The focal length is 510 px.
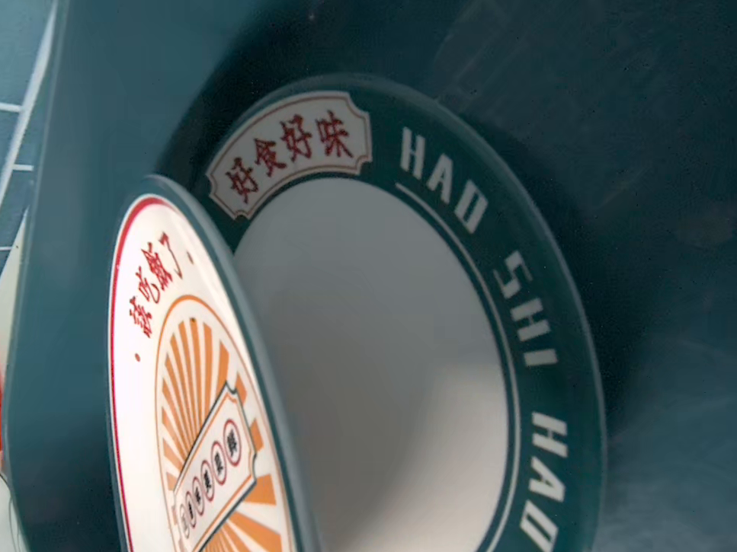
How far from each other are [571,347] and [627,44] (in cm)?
6.1

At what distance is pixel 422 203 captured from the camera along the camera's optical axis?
0.464ft

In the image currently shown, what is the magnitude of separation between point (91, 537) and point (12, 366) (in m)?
0.09

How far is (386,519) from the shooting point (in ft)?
0.51

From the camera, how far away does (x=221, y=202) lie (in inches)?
7.81

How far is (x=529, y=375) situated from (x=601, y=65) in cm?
6.6

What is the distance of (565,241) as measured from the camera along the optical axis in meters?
0.13

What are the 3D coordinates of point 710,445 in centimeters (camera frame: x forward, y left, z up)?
(11.2, -7.2, -3.4)

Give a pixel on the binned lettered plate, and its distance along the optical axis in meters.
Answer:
(554, 383), 0.117 meters

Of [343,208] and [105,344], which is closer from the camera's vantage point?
[343,208]

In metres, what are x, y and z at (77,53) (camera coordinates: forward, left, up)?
(0.156, 0.087, 0.061)

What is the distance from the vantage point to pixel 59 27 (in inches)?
5.98

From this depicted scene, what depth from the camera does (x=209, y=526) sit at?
15.0cm

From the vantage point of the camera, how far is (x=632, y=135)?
0.12 metres

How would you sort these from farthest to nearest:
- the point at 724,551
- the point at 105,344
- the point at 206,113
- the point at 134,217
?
the point at 105,344 → the point at 206,113 → the point at 134,217 → the point at 724,551

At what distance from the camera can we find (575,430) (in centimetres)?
11.4

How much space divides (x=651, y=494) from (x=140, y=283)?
0.518 feet

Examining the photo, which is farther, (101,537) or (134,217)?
(101,537)
